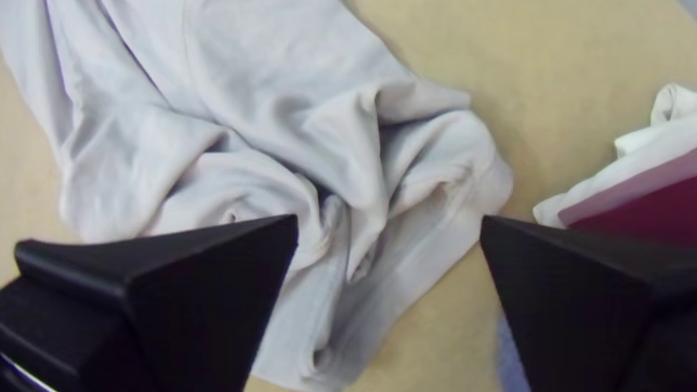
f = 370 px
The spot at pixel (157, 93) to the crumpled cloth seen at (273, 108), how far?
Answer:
Approx. 95 mm.
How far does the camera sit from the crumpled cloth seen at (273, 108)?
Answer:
Approx. 202 mm.
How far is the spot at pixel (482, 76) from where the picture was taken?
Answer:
Approx. 219 mm.
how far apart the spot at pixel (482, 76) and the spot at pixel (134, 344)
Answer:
Approx. 232 mm.
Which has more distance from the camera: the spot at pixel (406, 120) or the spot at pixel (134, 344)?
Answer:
The spot at pixel (406, 120).
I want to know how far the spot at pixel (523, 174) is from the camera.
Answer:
Approx. 222 mm.
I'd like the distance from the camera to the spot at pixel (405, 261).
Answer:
Approx. 227 mm.
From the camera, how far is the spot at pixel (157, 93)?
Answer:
Approx. 225 mm.
